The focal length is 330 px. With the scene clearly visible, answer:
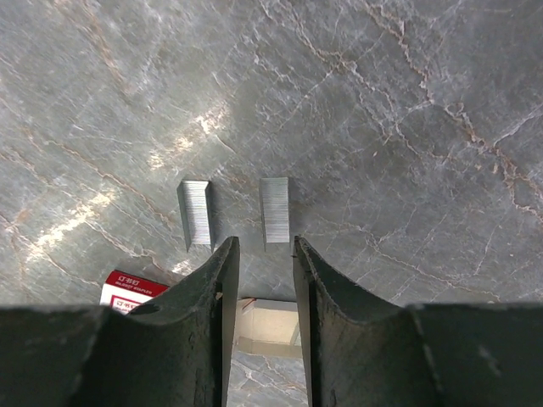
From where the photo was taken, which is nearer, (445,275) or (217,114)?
(217,114)

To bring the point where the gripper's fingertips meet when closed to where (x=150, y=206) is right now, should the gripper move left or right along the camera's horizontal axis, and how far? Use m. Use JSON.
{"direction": "left", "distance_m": 0.054}

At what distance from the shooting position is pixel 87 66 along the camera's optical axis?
0.12 metres

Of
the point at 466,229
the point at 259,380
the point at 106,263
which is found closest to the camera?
the point at 466,229

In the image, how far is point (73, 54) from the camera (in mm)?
122

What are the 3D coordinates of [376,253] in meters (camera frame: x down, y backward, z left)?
(0.024, -0.164, -0.053)

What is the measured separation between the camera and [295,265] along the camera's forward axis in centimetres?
14.9

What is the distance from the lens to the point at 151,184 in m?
0.15

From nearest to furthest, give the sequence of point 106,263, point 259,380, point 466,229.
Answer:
point 466,229, point 106,263, point 259,380

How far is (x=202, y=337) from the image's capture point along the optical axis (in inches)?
2.81

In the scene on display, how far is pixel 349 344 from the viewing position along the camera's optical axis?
0.06 meters

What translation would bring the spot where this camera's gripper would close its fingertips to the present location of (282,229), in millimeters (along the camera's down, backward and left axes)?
(-6, -10, -8)

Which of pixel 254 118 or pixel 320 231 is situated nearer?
pixel 254 118

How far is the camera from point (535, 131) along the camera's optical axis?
128 mm

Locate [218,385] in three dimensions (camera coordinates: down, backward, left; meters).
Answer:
(0.052, -0.095, 0.015)

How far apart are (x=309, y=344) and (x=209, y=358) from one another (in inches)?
1.49

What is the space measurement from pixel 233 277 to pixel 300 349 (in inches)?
3.89

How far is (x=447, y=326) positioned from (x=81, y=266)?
0.19 metres

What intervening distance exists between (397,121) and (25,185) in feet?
0.55

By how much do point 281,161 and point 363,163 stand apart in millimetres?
34

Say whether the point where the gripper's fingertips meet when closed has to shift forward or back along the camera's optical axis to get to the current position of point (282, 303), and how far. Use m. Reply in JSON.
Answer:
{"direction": "forward", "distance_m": 0.036}

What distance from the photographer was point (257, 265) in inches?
6.78

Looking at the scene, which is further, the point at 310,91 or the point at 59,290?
the point at 59,290

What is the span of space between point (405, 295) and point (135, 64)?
6.66 inches

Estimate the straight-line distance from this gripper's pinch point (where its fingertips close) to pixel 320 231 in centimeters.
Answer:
2.8

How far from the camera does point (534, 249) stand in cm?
15.8

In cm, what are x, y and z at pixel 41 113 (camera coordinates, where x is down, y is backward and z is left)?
(-3.7, -13.4, 9.4)
